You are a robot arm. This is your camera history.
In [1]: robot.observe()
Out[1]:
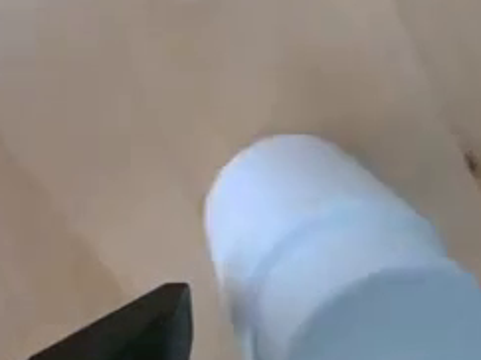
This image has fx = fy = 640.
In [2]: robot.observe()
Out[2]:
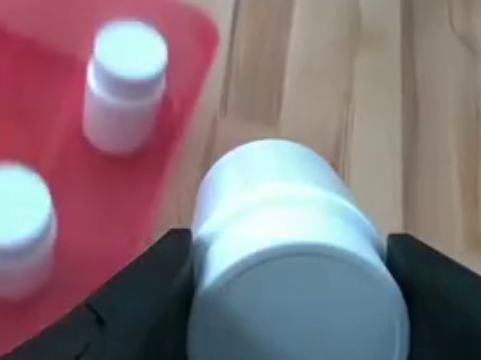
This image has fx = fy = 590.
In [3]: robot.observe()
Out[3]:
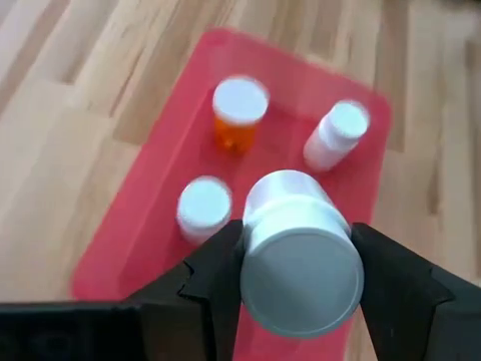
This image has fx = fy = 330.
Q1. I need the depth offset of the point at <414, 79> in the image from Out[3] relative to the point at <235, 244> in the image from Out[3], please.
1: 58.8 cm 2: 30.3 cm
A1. 2: 30.3 cm

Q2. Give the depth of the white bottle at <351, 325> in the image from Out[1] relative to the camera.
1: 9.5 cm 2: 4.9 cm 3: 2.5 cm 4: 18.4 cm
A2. 1: 9.5 cm

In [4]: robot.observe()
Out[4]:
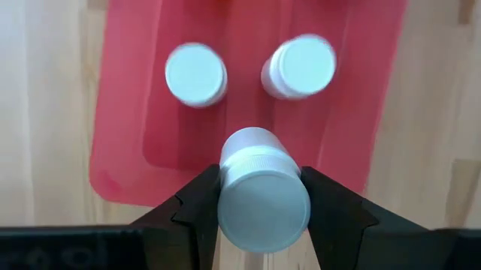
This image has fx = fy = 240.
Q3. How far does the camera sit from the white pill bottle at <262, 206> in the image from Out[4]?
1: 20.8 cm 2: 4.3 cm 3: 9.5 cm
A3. 3: 9.5 cm

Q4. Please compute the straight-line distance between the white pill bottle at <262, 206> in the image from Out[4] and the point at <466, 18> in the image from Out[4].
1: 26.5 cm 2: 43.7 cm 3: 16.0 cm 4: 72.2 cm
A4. 1: 26.5 cm

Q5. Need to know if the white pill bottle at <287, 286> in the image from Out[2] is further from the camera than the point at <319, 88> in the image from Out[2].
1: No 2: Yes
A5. 1: No

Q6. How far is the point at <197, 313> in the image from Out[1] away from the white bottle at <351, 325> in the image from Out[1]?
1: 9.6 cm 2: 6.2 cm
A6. 1: 9.6 cm

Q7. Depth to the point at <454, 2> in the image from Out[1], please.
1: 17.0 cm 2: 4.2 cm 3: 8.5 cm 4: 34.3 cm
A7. 1: 17.0 cm

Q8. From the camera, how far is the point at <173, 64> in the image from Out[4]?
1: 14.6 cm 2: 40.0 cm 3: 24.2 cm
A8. 1: 14.6 cm

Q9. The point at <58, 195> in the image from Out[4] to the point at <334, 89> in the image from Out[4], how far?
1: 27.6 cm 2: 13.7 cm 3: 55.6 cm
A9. 1: 27.6 cm

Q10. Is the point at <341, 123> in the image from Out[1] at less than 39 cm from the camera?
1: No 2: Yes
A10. 2: Yes

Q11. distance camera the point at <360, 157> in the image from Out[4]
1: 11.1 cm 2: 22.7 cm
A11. 2: 22.7 cm

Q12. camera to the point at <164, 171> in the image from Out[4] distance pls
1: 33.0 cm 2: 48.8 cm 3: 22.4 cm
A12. 3: 22.4 cm

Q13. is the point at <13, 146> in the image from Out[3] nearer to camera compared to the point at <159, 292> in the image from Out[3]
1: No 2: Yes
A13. 1: No

